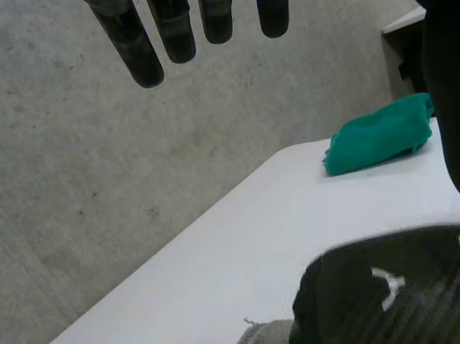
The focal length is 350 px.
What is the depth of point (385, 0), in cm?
176.8
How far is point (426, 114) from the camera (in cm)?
56.0
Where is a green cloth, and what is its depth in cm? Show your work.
Position in the image: (374, 137)
Edges: (326, 155), (429, 117)
Size in pixels = √((429 - 326)² + (155 - 117)²) = 110 px
Physical size ≈ 20.7 cm
Depth = focal length · physical size / size in pixels = 350 · 20.7 / 110 = 65.9 cm
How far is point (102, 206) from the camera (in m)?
0.643
